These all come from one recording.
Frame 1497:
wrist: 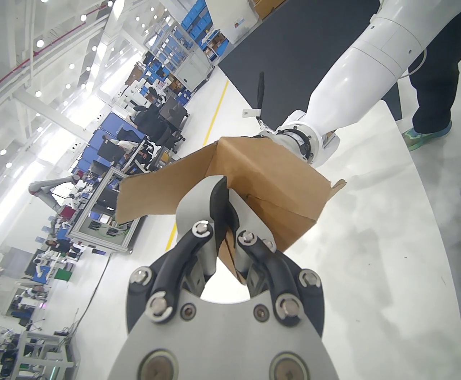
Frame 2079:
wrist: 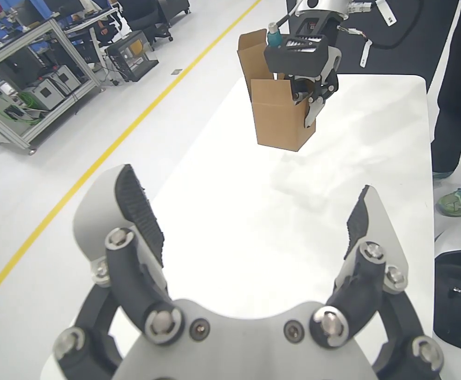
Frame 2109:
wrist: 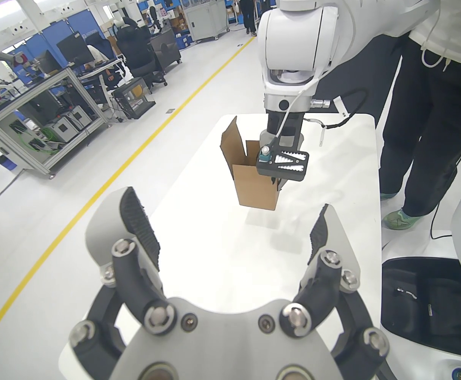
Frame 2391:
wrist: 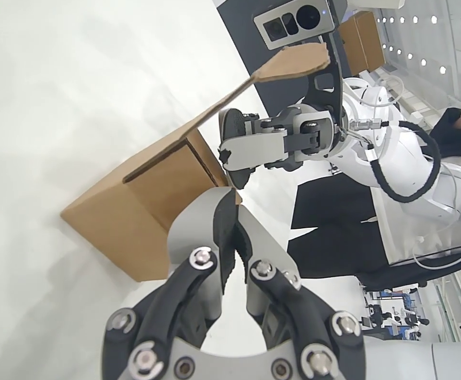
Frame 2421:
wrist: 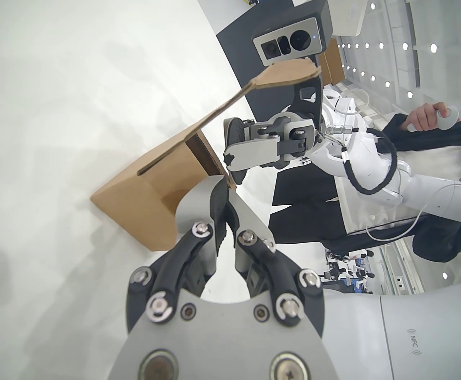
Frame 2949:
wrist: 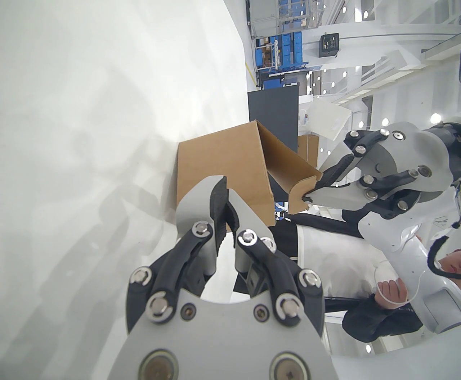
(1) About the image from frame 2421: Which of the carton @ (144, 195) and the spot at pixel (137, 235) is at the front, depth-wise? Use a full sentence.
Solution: In the depth comparison of the carton @ (144, 195) and the spot at pixel (137, 235), the closer one is the carton @ (144, 195).
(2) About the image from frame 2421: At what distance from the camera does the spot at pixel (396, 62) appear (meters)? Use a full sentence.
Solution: Looking through the camera, the spot at pixel (396, 62) is about 4.0 m away.
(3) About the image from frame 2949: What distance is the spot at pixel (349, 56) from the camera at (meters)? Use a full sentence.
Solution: The range from the camera to the spot at pixel (349, 56) is 5.2 m.
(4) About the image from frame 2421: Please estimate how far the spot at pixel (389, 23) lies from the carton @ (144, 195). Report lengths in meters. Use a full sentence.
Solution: From the spot at pixel (389, 23) to the carton @ (144, 195) it is 7.2 m.
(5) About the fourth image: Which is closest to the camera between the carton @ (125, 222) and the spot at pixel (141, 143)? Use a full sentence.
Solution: Of the two, the carton @ (125, 222) and the spot at pixel (141, 143), the one nearest the camera is the carton @ (125, 222).
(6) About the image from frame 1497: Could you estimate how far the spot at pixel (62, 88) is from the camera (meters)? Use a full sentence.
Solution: The z-distance from the camera to the spot at pixel (62, 88) is 5.4 m.
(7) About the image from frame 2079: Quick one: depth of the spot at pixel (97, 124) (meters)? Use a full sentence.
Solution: The spot at pixel (97, 124) has a depth from the camera of 2.4 m.
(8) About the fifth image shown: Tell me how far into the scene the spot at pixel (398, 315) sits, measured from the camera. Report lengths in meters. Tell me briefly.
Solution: The spot at pixel (398, 315) sits 0.3 m from the camera.
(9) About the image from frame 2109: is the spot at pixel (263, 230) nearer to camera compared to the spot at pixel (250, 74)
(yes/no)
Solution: yes
